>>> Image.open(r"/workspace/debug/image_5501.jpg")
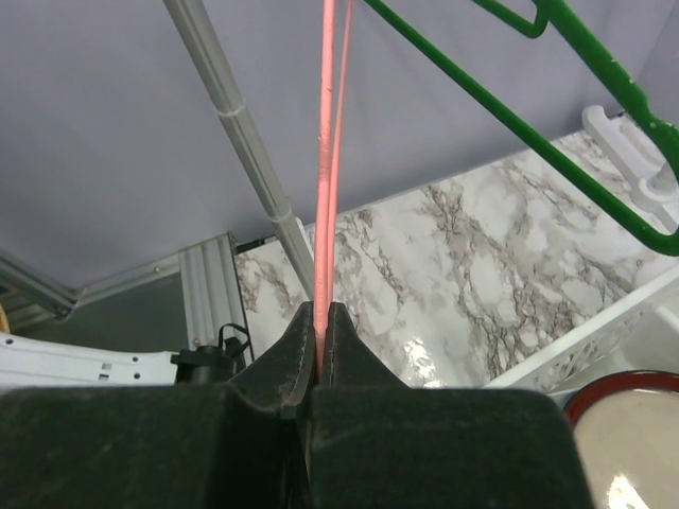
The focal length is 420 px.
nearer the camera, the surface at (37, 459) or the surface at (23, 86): The surface at (37, 459)
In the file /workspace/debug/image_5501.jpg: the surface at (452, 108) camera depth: 633 millimetres
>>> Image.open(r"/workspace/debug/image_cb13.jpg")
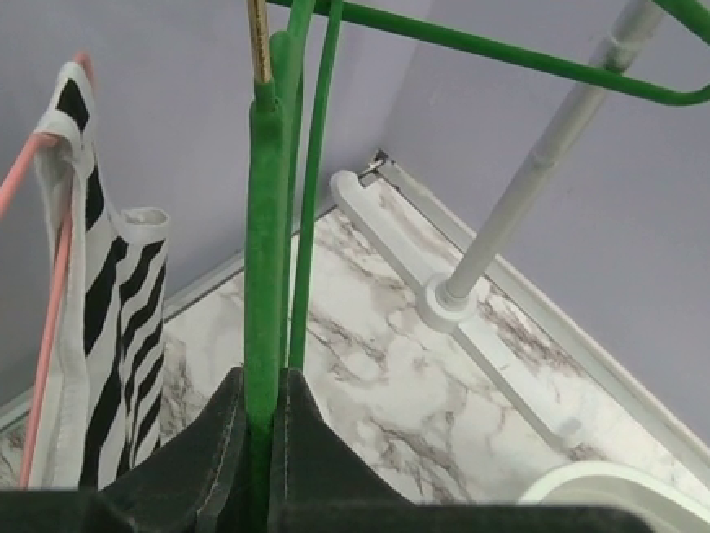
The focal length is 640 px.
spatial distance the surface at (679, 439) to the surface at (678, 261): 207 millimetres
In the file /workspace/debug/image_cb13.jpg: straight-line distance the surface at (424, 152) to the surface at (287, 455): 697 millimetres
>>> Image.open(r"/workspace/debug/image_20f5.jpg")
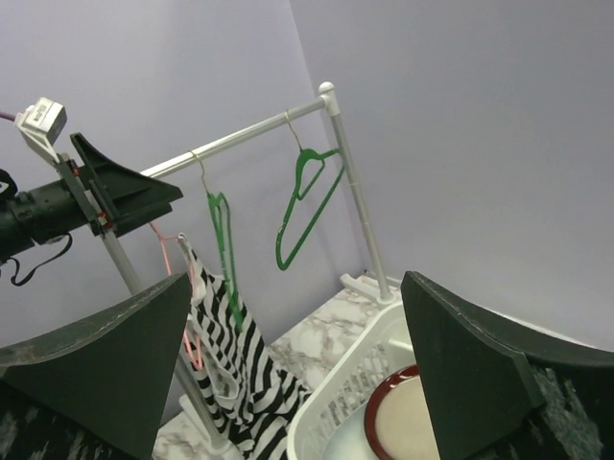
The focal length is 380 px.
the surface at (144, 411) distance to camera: 107 millimetres
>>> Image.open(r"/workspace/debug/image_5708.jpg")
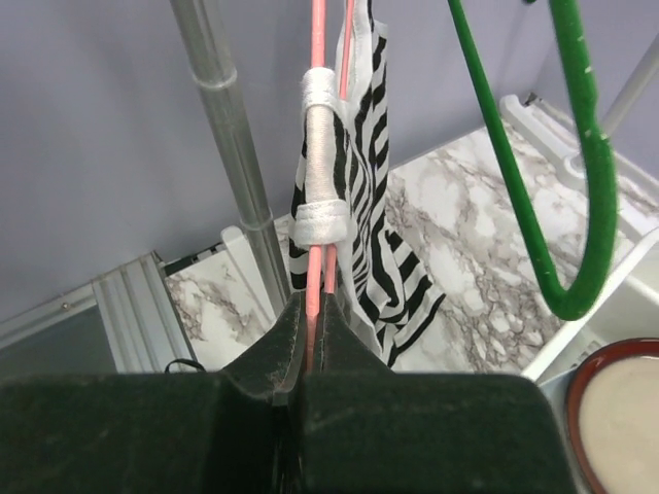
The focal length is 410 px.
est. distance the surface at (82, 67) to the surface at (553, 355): 487 millimetres
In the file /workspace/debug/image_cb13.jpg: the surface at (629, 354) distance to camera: 699 millimetres
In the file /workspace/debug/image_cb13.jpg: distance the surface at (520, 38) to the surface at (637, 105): 120 millimetres
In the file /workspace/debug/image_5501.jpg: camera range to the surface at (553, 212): 632 millimetres
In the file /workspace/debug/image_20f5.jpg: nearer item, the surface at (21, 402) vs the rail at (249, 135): The surface at (21, 402)
